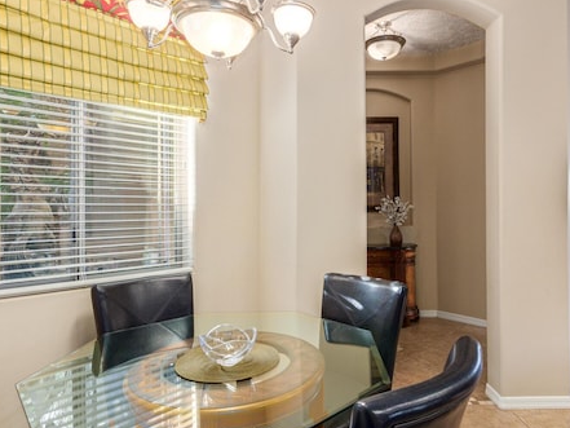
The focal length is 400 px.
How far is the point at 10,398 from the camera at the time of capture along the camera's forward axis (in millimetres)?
1833

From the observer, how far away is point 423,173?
446 cm

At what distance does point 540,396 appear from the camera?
2444mm

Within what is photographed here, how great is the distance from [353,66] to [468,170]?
2.28m

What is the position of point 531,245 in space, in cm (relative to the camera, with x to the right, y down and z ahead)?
(153, 19, 243)

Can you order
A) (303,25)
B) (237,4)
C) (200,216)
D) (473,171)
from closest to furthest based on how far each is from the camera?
(237,4)
(303,25)
(200,216)
(473,171)

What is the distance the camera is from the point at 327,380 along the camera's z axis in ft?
4.51

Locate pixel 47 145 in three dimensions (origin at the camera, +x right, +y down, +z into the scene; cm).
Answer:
(-113, -33, 198)

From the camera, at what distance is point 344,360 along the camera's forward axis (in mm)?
1576

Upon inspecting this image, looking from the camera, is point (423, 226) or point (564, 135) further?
point (423, 226)

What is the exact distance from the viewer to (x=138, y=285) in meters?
2.07

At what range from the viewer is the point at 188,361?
1493 mm

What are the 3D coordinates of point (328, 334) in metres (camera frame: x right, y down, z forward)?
(0.21, 0.56, 1.87)

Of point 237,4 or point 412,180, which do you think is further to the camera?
point 412,180

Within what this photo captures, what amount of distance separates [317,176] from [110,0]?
4.62 feet

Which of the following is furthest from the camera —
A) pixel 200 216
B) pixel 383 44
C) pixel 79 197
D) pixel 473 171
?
pixel 473 171

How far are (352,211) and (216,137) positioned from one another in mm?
958

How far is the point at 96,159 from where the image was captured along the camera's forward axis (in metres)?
2.16

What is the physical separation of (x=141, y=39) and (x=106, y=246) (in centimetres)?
110

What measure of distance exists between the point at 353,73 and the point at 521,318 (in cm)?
185

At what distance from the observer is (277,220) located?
255 centimetres

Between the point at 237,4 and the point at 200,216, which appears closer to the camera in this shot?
the point at 237,4

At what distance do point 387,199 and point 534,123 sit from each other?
1.94 meters
